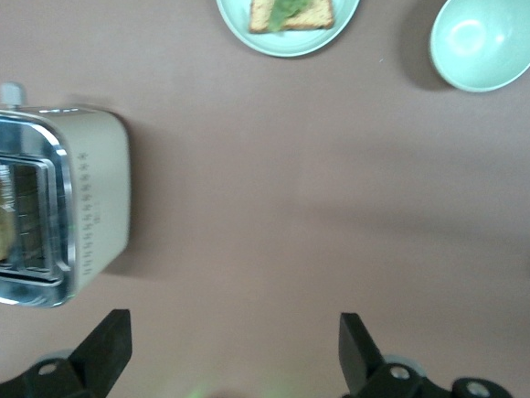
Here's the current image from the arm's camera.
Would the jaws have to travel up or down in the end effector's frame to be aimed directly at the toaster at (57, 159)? It's up in the gripper's frame.
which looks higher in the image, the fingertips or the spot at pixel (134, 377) In the image, the fingertips appear higher than the spot at pixel (134, 377).
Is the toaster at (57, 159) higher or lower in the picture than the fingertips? The toaster at (57, 159) is higher in the picture.
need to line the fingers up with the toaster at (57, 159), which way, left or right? left
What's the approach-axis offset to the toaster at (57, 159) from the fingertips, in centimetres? Something like 24.7 centimetres.
